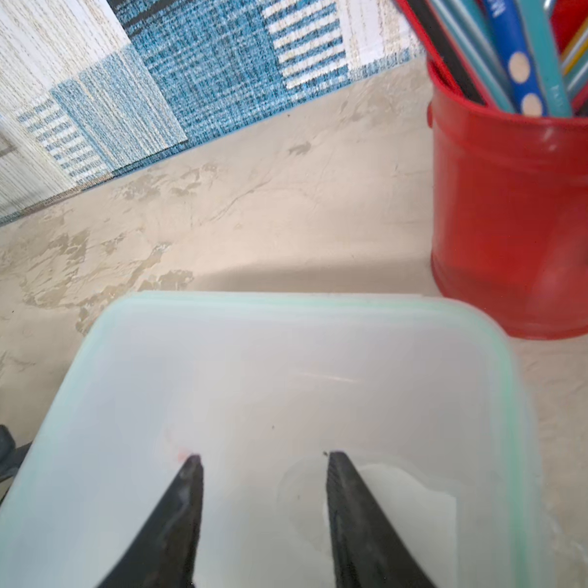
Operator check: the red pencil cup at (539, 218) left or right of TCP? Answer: right
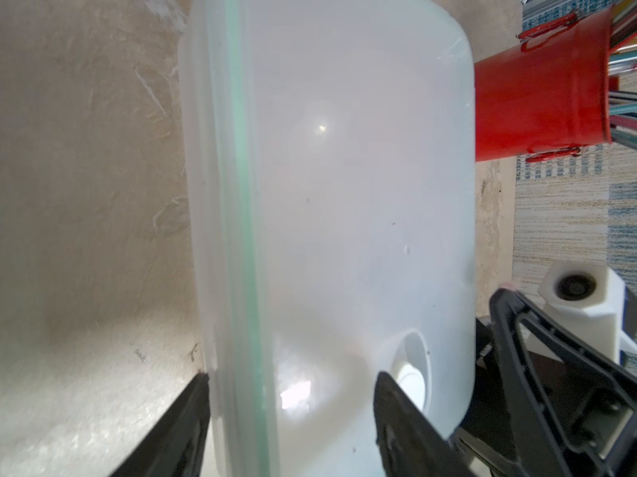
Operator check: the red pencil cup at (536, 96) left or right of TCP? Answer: right
